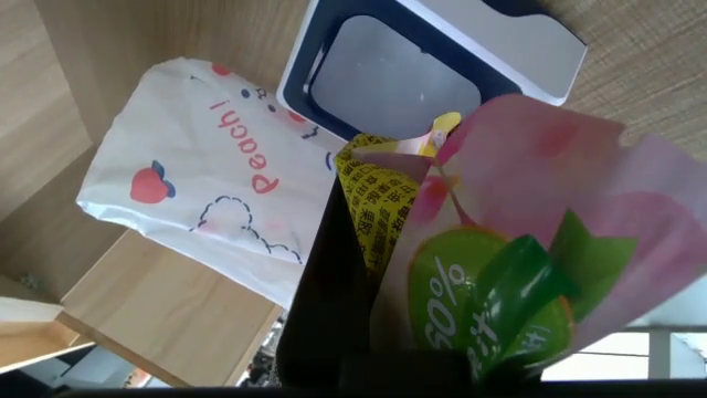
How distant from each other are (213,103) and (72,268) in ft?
1.64

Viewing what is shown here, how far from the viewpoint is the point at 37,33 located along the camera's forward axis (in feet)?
1.21

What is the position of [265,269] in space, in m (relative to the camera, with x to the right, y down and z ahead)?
(-0.090, 0.073, 0.374)

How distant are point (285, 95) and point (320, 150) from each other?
0.242ft

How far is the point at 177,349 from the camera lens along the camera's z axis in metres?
0.62

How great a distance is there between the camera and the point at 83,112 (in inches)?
20.86

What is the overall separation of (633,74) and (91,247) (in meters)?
0.71

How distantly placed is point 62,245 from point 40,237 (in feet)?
0.11

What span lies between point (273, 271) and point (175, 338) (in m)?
0.37

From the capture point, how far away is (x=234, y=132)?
254 millimetres

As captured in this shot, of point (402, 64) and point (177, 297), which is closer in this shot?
point (402, 64)

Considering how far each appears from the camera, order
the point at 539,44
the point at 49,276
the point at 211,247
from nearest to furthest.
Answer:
the point at 539,44 → the point at 211,247 → the point at 49,276

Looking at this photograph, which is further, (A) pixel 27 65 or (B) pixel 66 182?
(B) pixel 66 182

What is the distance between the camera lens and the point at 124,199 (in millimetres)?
238

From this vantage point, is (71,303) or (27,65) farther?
(71,303)

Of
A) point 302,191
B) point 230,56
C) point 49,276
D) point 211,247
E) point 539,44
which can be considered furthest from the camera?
point 49,276

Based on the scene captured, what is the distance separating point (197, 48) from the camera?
0.31 metres

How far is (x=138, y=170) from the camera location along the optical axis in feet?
0.80

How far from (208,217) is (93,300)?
0.50 meters

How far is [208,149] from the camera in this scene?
24.8 cm

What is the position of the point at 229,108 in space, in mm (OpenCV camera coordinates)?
(-89, -66, 261)

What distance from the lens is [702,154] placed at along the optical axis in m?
0.18

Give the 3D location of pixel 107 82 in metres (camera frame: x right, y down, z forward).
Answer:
(-0.319, -0.153, 0.465)
